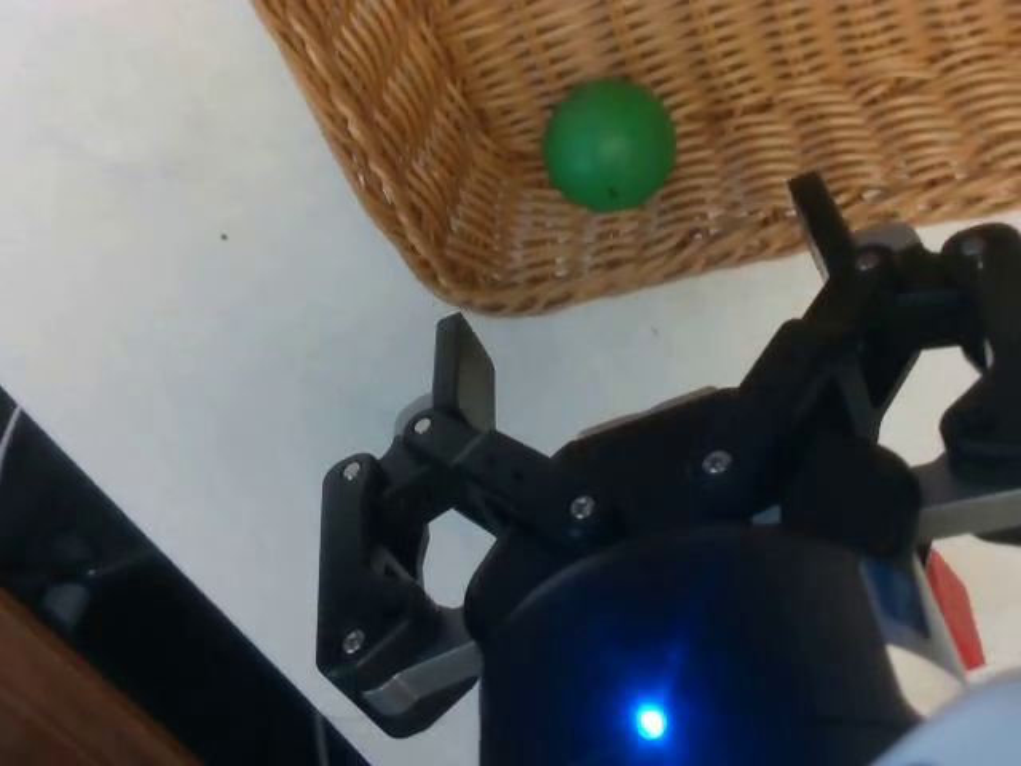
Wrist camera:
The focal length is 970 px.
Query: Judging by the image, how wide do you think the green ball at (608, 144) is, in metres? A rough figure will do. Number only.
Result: 0.04
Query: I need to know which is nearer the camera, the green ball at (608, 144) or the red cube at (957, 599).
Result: green ball
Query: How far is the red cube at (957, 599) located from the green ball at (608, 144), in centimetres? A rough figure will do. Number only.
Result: 33
